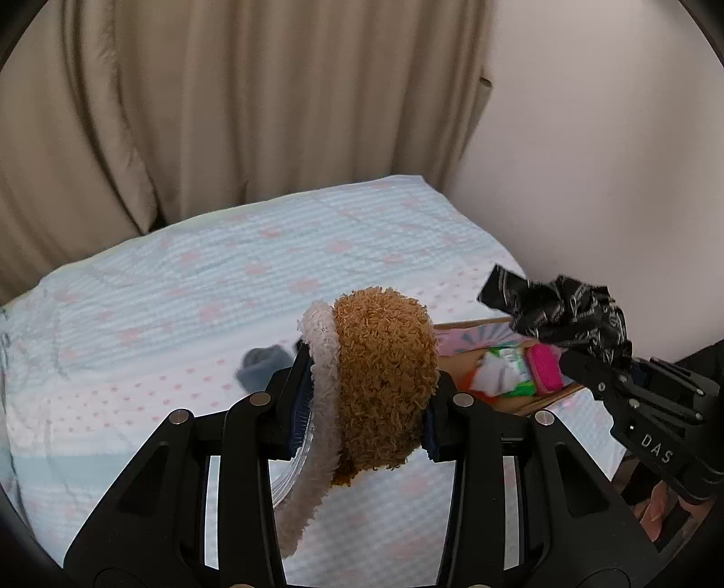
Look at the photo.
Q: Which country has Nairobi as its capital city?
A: Kenya
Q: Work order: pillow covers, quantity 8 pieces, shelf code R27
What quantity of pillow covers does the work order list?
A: 8 pieces
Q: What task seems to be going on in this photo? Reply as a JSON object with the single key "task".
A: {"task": "picking up soft items and gathering things into a box"}
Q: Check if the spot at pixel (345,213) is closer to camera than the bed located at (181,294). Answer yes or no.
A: No
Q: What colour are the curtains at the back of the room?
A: Beige-brown
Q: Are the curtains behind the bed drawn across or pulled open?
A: The curtains are drawn across.
